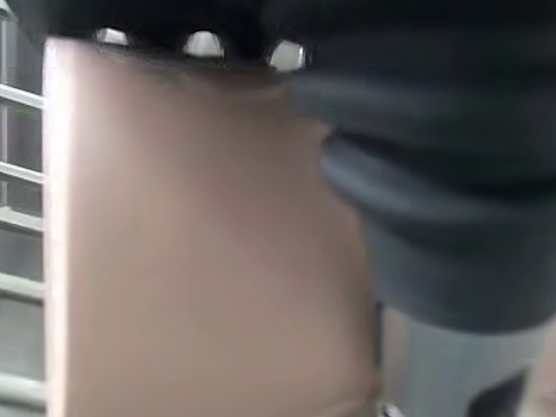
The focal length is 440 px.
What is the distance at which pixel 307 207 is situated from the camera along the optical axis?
7.8cm

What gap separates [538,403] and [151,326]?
0.153 m

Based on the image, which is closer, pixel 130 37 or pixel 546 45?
pixel 546 45

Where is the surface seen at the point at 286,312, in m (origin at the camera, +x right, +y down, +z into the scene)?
(0.001, 0.018, 0.075)

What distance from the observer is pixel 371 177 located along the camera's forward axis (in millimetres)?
62

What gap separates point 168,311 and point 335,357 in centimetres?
3.1

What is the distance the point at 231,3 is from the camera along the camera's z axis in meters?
0.069

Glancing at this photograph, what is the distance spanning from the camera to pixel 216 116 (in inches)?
2.91

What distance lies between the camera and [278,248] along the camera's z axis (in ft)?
0.247

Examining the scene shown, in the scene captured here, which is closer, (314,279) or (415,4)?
(415,4)

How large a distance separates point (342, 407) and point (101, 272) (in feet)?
0.167

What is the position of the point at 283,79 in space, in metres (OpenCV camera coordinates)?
(0.001, -0.022, 0.078)

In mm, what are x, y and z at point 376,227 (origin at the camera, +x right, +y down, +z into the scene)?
(14, 3, 65)

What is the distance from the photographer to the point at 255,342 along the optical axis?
2.91 inches

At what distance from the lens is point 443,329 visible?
0.068 metres

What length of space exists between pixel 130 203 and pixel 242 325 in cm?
2.8

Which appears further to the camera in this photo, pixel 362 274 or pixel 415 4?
pixel 362 274

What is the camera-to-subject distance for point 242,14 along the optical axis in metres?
0.074

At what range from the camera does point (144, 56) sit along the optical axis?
0.074 metres

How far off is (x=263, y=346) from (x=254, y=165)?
3.1 cm
